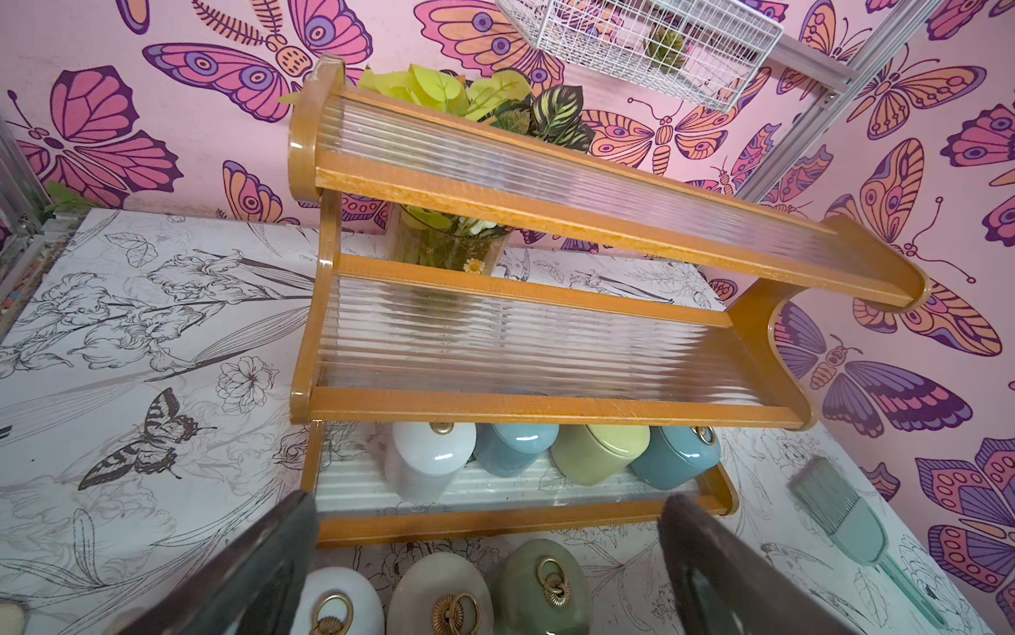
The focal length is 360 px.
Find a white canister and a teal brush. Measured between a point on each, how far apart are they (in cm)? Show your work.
White canister: at (428, 448), depth ≈ 29.1 cm
Teal brush: at (826, 495), depth ≈ 51.0 cm
Offset across the image ≈ 55.5 cm
Depth offset = 51.0 - 29.1 = 21.9 cm
Total distance = √(offset across the image² + depth offset²) = √(55.5² + 21.9²) = 59.7 cm
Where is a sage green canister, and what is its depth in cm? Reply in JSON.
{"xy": [541, 589], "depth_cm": 26.3}
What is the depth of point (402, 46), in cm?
45.1
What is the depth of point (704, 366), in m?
0.383
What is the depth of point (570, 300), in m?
0.372
